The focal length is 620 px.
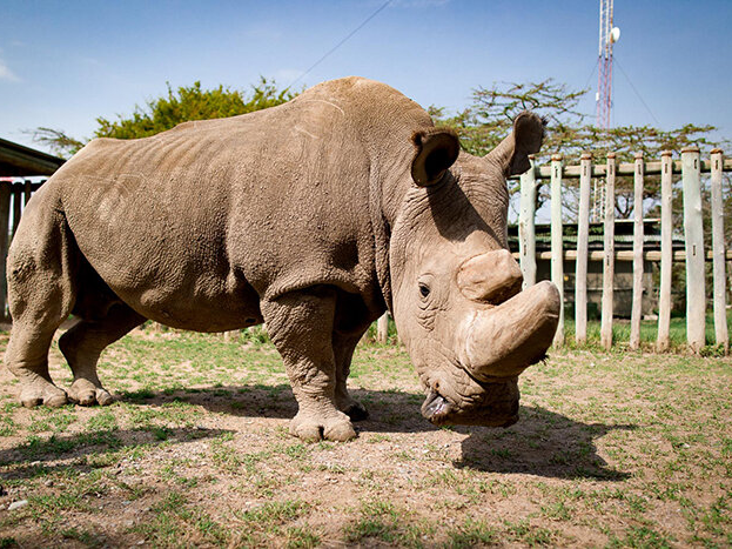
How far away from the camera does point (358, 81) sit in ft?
15.6

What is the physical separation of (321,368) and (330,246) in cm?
92

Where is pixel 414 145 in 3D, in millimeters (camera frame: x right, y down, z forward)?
(293, -788, 3804)

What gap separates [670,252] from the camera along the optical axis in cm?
908

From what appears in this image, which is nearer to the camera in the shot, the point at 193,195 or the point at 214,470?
the point at 214,470

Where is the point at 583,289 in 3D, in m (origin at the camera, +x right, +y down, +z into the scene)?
(3.22, 0.23, 9.32)

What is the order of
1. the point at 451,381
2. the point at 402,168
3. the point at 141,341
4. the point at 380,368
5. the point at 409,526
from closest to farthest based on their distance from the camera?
the point at 409,526 → the point at 451,381 → the point at 402,168 → the point at 380,368 → the point at 141,341

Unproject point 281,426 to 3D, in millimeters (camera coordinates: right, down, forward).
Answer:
(-664, 1189, 4866)

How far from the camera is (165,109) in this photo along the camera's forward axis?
611 inches

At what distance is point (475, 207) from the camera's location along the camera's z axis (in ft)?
13.1

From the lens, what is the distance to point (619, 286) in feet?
46.5

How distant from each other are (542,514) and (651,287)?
42.7ft

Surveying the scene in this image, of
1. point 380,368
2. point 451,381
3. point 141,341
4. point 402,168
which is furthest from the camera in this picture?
point 141,341

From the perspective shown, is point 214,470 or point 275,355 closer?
point 214,470

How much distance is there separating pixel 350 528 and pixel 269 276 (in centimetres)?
199

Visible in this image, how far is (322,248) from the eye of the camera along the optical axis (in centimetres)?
425

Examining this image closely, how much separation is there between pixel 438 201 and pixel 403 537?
6.75ft

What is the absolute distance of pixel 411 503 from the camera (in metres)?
3.25

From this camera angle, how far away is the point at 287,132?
4583mm

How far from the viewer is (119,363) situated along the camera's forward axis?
327 inches

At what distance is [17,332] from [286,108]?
3188 millimetres

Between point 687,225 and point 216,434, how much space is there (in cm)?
749

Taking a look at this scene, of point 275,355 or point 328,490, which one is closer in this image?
point 328,490
